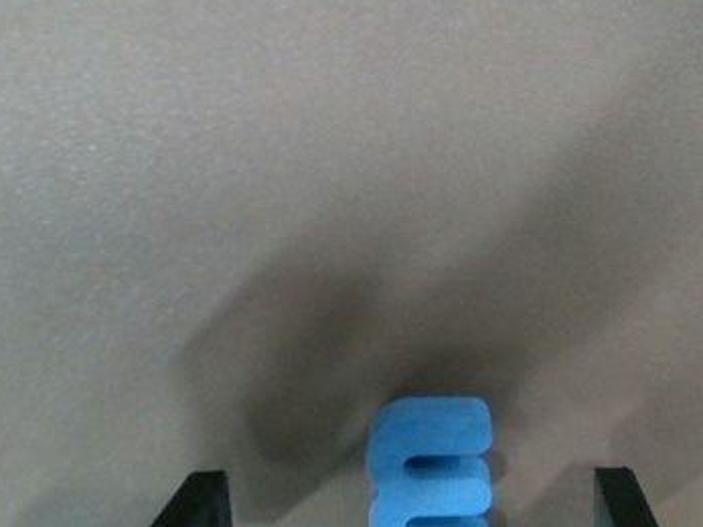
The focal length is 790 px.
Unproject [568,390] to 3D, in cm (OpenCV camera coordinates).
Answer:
(4.3, 2.5, 15.2)

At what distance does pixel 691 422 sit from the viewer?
0.495 feet

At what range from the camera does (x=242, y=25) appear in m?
0.134

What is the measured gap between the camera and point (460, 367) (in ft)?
0.500

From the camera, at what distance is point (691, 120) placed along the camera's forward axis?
12.9 centimetres

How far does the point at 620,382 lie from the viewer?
0.490 ft

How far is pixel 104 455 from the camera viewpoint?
0.554 ft

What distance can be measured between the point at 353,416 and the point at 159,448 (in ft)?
0.131

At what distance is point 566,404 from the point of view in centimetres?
15.3

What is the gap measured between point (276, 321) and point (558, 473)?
0.212ft

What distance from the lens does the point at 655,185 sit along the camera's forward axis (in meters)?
0.135

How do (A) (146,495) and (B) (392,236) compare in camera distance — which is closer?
(B) (392,236)

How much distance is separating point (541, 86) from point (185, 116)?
6.3 centimetres

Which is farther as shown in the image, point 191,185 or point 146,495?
point 146,495

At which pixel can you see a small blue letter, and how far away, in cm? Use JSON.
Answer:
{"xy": [430, 485], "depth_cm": 15.2}

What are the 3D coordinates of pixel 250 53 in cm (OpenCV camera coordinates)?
(-1.7, -3.6, 13.6)

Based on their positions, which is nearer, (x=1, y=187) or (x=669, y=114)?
(x=669, y=114)

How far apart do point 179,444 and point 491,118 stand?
9.0cm
